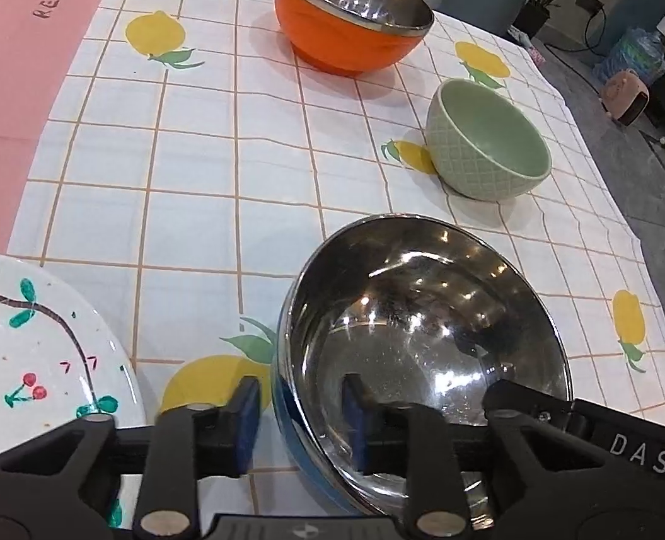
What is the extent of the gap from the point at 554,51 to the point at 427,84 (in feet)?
6.727

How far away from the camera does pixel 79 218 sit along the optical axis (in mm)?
212

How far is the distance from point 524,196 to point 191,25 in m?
0.304

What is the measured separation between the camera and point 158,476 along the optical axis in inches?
2.75

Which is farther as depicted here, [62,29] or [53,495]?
[62,29]

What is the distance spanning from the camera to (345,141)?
31.5 cm

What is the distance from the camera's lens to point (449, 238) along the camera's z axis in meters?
0.206

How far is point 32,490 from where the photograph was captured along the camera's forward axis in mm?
58

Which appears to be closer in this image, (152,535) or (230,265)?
(152,535)

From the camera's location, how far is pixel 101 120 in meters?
0.249

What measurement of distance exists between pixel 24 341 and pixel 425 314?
17.4 centimetres

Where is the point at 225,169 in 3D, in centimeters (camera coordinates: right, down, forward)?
(-6.1, -5.8, 26.3)

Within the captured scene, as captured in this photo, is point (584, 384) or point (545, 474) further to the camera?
point (584, 384)

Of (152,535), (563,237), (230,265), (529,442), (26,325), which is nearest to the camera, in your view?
(152,535)

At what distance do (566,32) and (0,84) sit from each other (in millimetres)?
2450

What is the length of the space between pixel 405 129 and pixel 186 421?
306 mm

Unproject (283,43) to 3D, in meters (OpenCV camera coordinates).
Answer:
(-0.038, -0.187, 0.355)

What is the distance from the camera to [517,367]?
0.198m

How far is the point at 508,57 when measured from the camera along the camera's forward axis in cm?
53.9

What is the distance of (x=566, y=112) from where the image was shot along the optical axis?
1.680 ft

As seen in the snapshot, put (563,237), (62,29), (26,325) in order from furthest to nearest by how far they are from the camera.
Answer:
(563,237), (62,29), (26,325)

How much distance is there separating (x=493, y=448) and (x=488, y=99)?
0.309m

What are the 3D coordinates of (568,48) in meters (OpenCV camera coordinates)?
(1.217, -1.124, 1.993)
